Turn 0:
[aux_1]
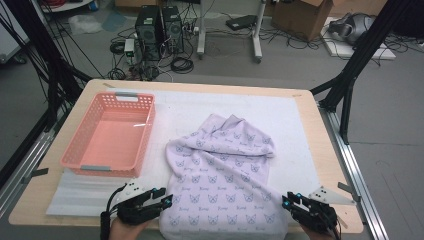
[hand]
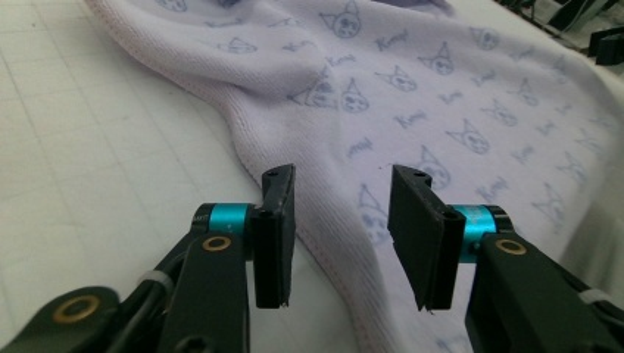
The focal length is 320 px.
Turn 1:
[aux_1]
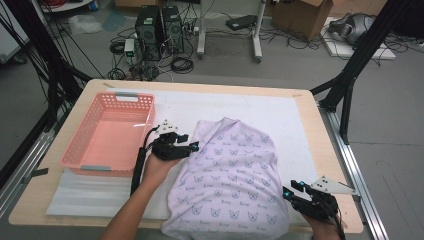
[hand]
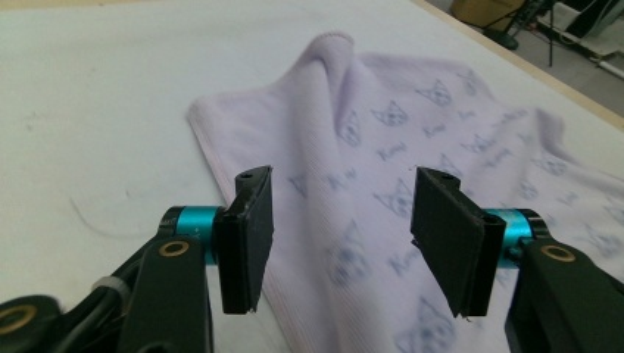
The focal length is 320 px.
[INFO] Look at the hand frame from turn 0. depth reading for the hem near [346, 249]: 10cm.
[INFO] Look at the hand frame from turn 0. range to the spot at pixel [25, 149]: 11cm.
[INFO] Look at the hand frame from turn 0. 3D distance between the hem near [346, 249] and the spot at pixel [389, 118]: 12cm.
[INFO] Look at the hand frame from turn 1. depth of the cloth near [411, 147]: 24cm.
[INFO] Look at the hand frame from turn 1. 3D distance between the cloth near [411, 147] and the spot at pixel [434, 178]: 16cm.
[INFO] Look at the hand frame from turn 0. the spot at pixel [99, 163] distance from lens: 12cm.
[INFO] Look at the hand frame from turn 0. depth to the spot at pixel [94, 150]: 12cm.
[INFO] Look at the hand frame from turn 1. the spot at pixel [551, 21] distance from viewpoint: 253cm.
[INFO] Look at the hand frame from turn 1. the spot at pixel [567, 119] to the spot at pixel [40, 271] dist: 44cm.
